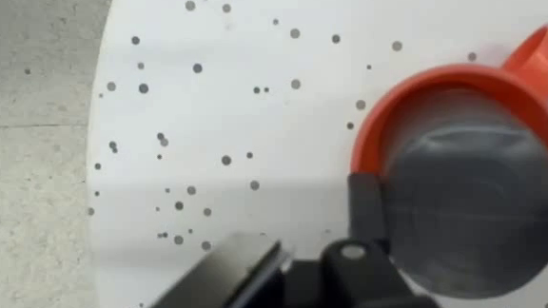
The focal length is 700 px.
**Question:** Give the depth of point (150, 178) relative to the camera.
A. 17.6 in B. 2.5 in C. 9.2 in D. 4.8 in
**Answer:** C

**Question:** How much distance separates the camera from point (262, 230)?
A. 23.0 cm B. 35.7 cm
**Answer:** A

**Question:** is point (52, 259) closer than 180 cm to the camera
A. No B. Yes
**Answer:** B

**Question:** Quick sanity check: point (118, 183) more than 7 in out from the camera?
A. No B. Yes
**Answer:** B

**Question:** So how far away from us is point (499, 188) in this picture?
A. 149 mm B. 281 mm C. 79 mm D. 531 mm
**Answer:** A

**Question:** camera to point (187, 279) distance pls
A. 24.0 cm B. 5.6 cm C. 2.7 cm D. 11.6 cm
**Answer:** D

